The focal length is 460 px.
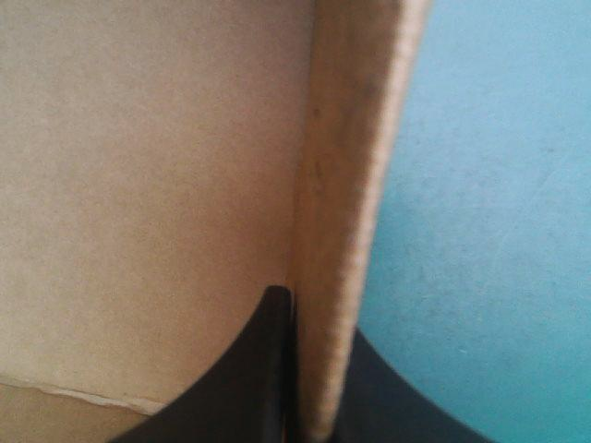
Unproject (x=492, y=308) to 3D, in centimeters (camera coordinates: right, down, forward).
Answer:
(8.7, 4.8, 20.3)

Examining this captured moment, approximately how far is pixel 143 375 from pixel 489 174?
0.578 ft

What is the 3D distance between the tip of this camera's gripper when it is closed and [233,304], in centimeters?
8.2

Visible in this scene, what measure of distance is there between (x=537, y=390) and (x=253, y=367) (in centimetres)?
18.0

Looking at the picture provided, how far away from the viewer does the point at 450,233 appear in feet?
0.66

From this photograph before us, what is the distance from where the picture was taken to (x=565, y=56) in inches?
7.61

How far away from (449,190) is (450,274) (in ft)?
0.12

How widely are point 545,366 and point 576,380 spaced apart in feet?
0.05

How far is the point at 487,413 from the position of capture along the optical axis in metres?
0.21

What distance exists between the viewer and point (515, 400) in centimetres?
20.7

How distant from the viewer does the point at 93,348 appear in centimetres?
20.5

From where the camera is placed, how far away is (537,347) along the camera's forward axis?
0.667 feet

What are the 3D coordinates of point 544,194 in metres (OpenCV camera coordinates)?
(0.107, -0.002, 0.198)

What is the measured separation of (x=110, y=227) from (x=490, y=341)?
0.17 metres

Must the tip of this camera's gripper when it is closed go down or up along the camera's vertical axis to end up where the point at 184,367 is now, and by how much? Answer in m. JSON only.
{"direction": "down", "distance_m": 0.042}

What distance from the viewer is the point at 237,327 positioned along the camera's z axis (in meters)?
0.20

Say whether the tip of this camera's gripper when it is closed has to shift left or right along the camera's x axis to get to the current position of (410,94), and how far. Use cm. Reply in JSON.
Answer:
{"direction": "right", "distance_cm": 4.8}

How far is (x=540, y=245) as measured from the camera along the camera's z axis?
0.20 metres

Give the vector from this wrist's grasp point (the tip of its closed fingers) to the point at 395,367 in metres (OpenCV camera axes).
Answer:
(0.044, 0.044, 0.086)

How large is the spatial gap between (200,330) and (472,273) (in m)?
0.12

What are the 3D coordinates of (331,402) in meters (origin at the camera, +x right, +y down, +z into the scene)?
(0.006, 0.031, 0.070)

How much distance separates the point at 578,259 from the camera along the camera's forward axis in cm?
19.9
